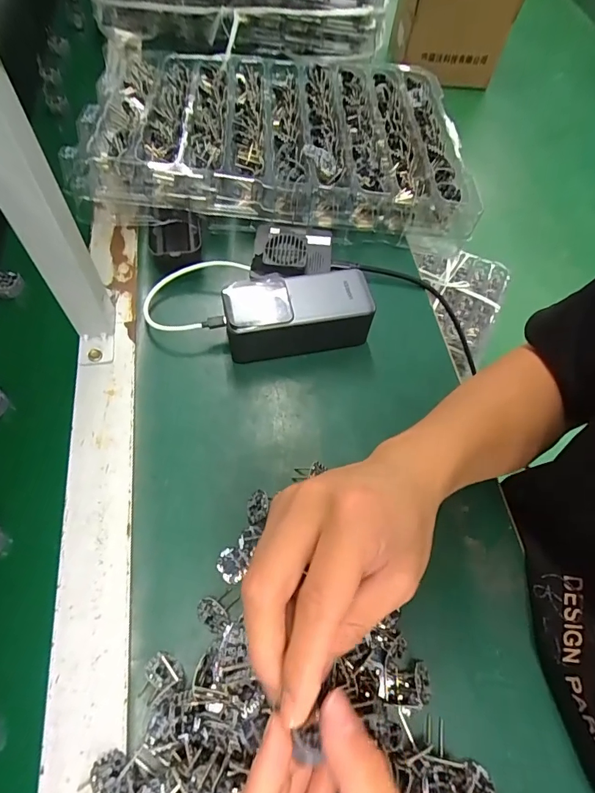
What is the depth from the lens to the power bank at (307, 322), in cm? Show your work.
Edge pixels: (225, 326), (374, 303)
Physical size across the line of sight ≈ 14.0 cm
Apparent size = √((374 - 225)² + (326 - 303)²) = 151 px
Focal length ≈ 440 px
Depth = focal length × physical size / apparent size = 440 × 14.0 / 151 = 40.8 cm
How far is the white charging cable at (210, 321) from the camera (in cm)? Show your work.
Edge pixels: (146, 323), (249, 266)
Physical size across the line of sight ≈ 11.4 cm
Apparent size = √((249 - 146)² + (323 - 266)²) = 118 px
Depth = focal length × physical size / apparent size = 440 × 11.4 / 118 = 42.5 cm
